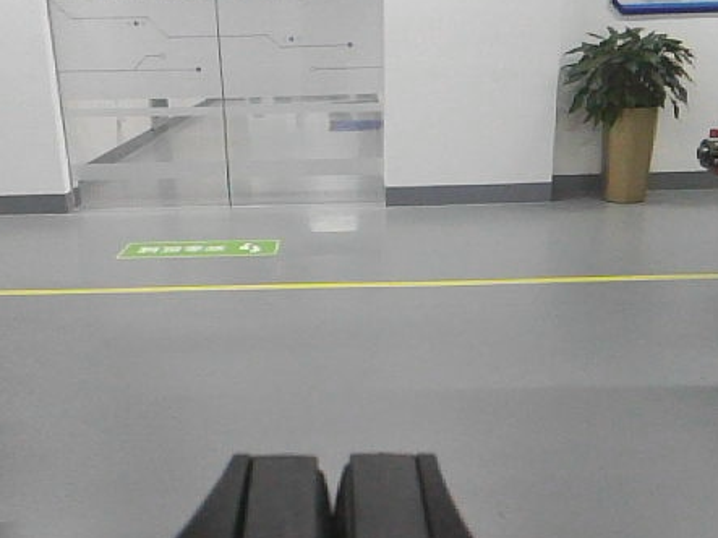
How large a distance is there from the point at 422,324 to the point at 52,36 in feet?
8.677

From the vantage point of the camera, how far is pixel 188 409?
210.9cm

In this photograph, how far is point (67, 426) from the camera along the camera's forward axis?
6.645 feet

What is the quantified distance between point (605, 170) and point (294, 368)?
270.5 cm

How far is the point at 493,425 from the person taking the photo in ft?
6.619

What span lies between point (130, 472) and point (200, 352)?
0.687 metres

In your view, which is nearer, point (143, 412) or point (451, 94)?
point (143, 412)

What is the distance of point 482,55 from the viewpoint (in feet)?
13.808

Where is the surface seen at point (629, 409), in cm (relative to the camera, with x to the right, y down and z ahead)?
(69.3, 36.1, 210.6)

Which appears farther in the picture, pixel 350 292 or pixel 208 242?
pixel 208 242

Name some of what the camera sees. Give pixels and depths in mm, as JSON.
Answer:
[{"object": "potted plant", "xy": [624, 106], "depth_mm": 4211}]

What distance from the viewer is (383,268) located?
10.812 feet

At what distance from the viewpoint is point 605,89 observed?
418.0 centimetres

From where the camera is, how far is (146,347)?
2.515 metres

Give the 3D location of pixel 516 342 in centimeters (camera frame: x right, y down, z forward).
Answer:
(49.0, 23.1, 253.4)

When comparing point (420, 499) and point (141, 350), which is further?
point (141, 350)

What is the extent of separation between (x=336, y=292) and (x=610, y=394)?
1.139 m

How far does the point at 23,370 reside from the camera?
7.742 ft
